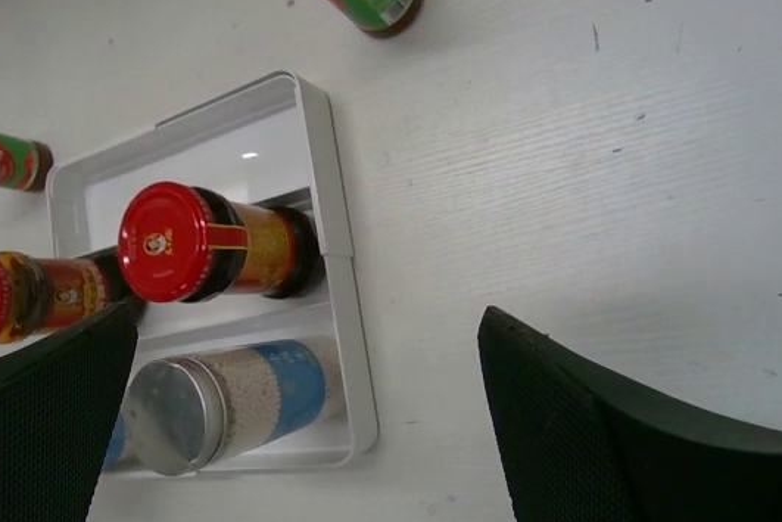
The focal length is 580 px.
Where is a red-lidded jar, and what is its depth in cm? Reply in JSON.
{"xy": [190, 245], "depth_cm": 29.8}
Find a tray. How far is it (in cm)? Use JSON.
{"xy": [259, 145], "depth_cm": 44.7}
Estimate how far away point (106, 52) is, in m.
0.553
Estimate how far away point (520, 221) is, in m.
0.354
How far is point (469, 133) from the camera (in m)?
0.373
